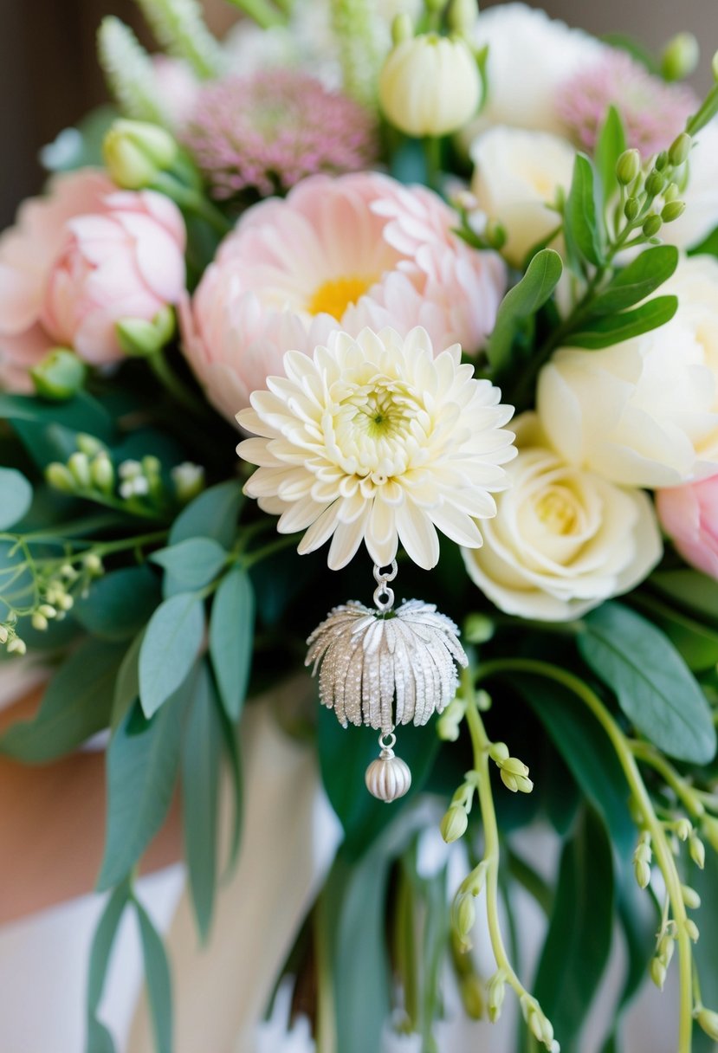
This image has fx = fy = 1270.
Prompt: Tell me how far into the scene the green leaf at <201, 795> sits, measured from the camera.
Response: Approx. 14.2 inches.

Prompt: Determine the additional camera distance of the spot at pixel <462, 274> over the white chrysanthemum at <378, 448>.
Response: Approx. 2.4 inches.

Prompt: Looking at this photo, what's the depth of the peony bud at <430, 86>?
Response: Approx. 13.9 inches.

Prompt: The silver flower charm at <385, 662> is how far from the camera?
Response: Approx. 10.2 inches.

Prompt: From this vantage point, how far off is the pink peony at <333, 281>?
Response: Approx. 13.7 inches.

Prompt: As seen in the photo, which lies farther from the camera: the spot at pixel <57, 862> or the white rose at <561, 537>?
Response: The spot at pixel <57, 862>.

